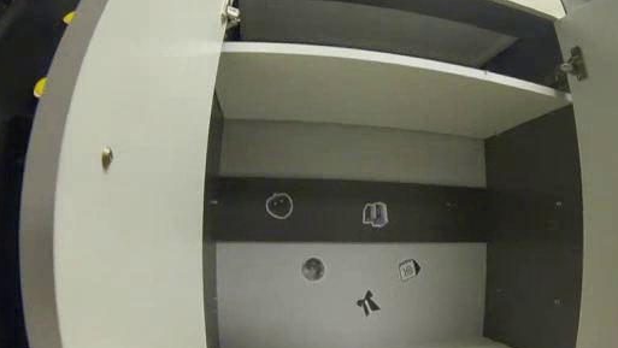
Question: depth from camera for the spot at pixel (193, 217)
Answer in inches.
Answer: 12.7

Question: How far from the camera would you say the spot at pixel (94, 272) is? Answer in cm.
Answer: 13.3

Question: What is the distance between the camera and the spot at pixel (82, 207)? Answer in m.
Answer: 0.127

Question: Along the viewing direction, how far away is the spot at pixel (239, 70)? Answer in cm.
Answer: 48.6

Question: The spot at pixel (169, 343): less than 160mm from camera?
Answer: No.

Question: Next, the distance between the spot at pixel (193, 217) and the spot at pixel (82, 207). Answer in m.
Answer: 0.199

